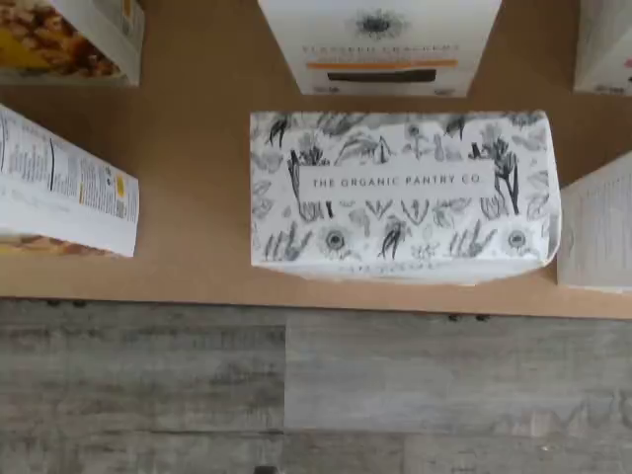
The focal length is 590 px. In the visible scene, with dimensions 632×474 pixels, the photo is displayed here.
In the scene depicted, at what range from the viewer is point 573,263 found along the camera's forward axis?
371 millimetres

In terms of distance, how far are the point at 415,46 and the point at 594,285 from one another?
169 millimetres

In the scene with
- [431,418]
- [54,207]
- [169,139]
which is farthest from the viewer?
[431,418]

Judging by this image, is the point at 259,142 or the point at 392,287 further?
the point at 392,287

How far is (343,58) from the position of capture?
36.2 cm

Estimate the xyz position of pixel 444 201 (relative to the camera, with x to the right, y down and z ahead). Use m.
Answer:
(0.047, -0.018, 0.232)

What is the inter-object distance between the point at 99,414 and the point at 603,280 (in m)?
0.402

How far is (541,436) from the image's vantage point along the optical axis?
1.526ft

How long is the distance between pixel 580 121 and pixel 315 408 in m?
0.294

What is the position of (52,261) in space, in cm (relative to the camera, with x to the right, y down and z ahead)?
(-19.9, 1.0, 43.9)

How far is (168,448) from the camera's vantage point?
1.615ft

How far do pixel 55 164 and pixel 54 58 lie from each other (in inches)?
4.41

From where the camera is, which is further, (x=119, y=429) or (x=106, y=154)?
(x=119, y=429)

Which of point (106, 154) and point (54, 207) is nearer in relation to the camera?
point (54, 207)

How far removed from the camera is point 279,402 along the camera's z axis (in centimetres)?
48.8

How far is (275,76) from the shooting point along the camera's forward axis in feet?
1.440

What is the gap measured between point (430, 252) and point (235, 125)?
0.246 metres

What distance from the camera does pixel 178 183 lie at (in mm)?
437

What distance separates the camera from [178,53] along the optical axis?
1.466 ft

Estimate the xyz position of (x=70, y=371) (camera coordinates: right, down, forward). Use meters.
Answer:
(-0.215, 0.105, 0.507)

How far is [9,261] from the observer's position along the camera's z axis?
0.443m

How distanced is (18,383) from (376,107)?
1.239 ft

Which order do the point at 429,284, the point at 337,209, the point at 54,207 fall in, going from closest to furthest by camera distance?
1. the point at 337,209
2. the point at 54,207
3. the point at 429,284
